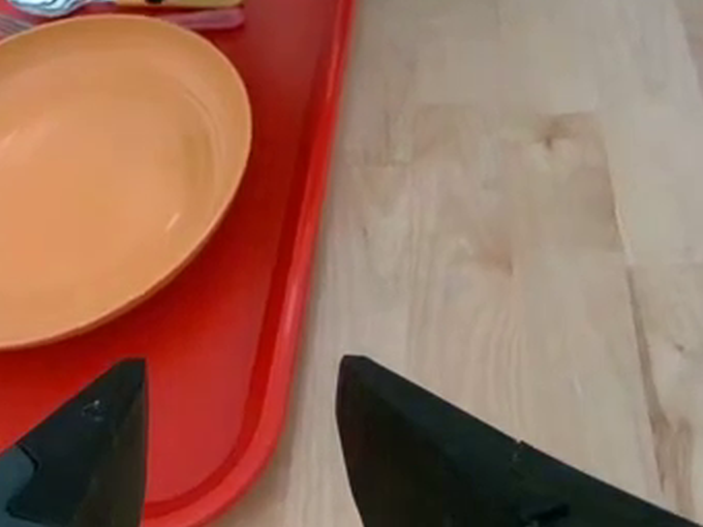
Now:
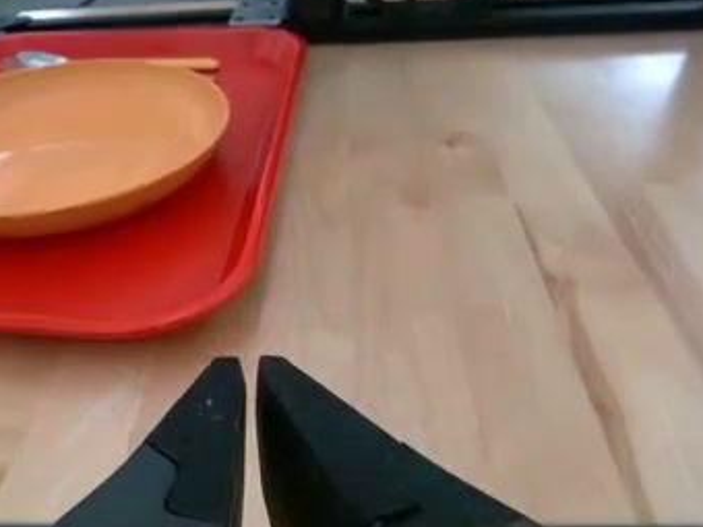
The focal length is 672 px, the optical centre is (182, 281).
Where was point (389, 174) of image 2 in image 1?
[461, 203]
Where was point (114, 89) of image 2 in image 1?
[114, 60]
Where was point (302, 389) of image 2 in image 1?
on the gripper
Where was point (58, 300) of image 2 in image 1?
hidden
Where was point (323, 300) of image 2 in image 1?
hidden
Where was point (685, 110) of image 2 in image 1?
out of view
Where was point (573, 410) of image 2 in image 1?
out of view
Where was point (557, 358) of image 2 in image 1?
out of view
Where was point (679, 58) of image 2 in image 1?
out of view
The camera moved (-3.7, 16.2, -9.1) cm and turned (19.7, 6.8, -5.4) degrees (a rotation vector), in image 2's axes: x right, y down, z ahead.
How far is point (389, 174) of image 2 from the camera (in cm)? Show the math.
Same point in image 1: (461, 203)
Lens distortion: small
Corrected for the turn = (461, 203) rotated by (-19.7, -6.8, 5.4) degrees = (372, 458)
Shift in y = 458 - 174 = 284 px
Pixels from centre = 458 - 281 = 177 px
Depth = (focal length * move down - pixels from centre * move ahead) / shift = (672 * 16.2 - 177 * (-9.1)) / 284 = (10886.4 - (-1610.7)) / 284 = 12497.1 / 284 = 44.0 cm
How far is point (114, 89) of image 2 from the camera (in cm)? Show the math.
Same point in image 1: (114, 60)
Lens distortion: small
Corrected for the turn = (114, 60) rotated by (-19.7, -6.8, 5.4) degrees = (47, 288)
Shift in y = 288 - 89 = 199 px
Pixels from centre = 288 - 281 = 7 px
Depth = (focal length * move down - pixels from centre * move ahead) / shift = (672 * 16.2 - 7 * (-9.1)) / 199 = (10886.4 - (-63.7)) / 199 = 10950.1 / 199 = 55.0 cm
